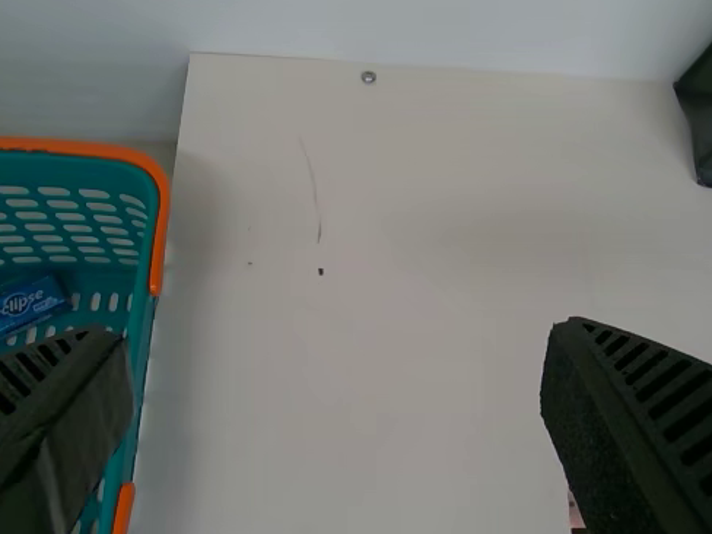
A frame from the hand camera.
Operator: Quick check: how far is the blue packet at (x=22, y=305) from point (x=584, y=469), in millimeters? A rough figure will do. Number only.
Robot: 595
Operator: How far is point (x=312, y=362) from where the picture was taken, in millimeters? A rough figure will do. Number only.
Robot: 440
Operator: What is the depth value of the blue packet at (x=22, y=305), in millimeters? A rough figure will do. Number only.
Robot: 564
